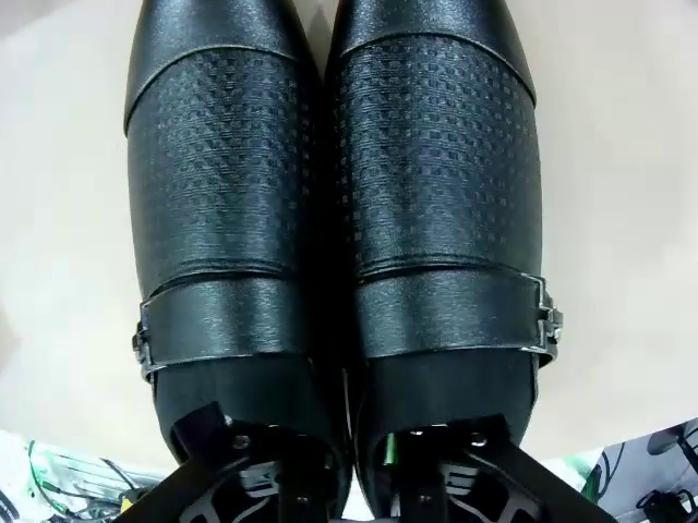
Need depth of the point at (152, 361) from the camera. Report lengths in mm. 103 mm
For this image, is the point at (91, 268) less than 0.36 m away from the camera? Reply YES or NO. YES
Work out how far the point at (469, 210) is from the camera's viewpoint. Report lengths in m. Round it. 0.10 m
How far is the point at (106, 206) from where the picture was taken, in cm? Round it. 17 cm
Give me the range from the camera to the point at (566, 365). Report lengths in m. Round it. 0.20 m
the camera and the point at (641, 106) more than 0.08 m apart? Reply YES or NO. YES
